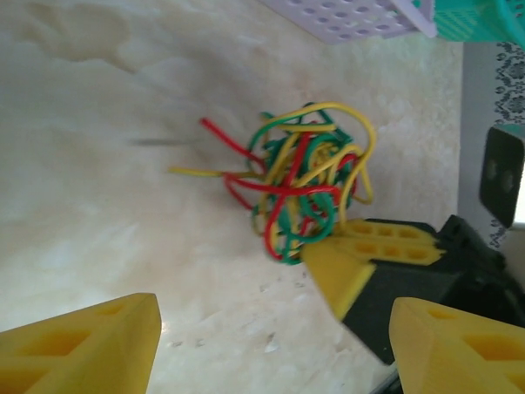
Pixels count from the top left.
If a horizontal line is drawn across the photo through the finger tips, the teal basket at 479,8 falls above it.
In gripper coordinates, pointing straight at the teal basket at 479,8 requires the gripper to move up.
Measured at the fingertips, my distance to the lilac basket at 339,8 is 19.5 cm.
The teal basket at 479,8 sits 34.9 cm from the gripper's fingertips.
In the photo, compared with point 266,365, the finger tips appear higher.
